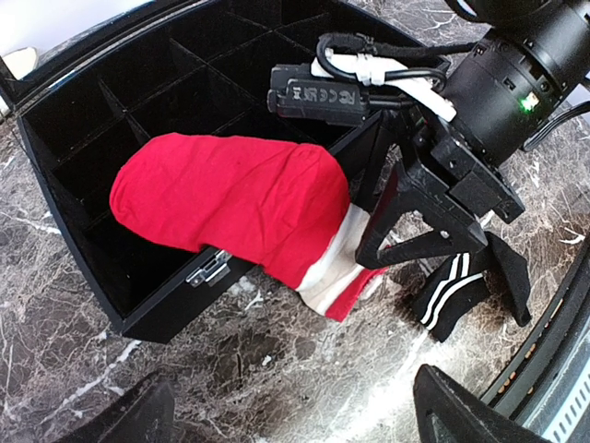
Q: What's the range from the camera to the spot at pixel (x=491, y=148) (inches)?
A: Close to 5.1 inches.
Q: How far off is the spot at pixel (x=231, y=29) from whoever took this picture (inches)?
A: It's about 12.3 inches away.
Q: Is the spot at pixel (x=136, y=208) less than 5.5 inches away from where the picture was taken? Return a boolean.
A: False
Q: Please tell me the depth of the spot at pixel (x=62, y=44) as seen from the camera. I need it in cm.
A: Maybe 37.8 centimeters.
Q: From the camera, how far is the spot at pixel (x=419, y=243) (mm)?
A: I'd say 179 millimeters.
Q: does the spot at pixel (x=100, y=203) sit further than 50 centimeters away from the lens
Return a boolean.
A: False
